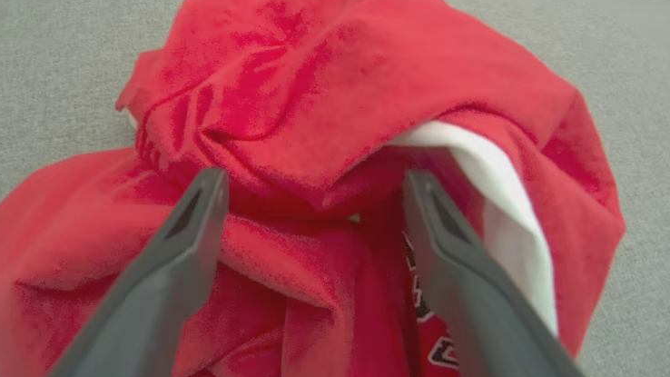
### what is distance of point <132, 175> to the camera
I'd say 13.9 cm.

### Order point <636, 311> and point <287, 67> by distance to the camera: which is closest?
Point <287, 67> is closest.

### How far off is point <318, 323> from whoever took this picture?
It's about 12.4 cm away.

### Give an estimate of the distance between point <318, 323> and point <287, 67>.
Approximately 7.5 cm.

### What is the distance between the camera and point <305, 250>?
Point <305, 250> sits about 12.5 cm away.

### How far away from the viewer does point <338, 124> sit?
It's roughly 11.8 cm from the lens.

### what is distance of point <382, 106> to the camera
It's about 11.3 cm away.

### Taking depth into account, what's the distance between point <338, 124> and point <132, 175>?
roughly 7.1 cm

